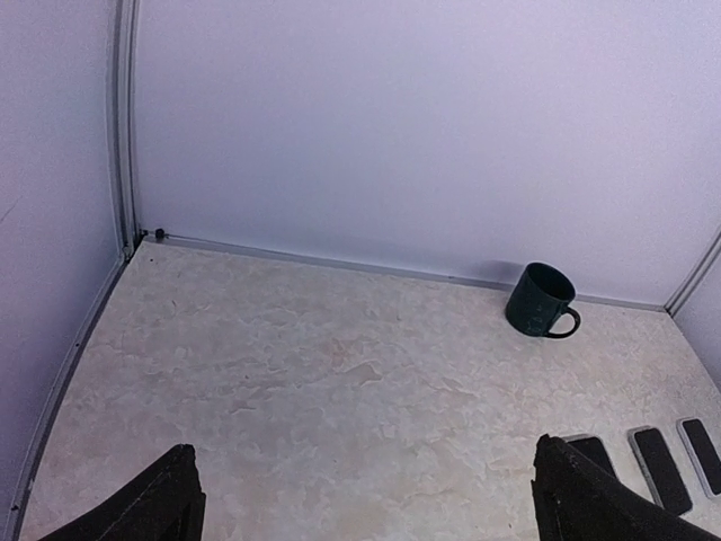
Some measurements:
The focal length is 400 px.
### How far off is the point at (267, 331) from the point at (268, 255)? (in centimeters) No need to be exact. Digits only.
17

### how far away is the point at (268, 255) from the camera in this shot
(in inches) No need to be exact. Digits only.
24

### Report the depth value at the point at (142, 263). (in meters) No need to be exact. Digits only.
0.51

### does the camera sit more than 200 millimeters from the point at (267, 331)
Yes

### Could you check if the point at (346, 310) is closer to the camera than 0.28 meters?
No

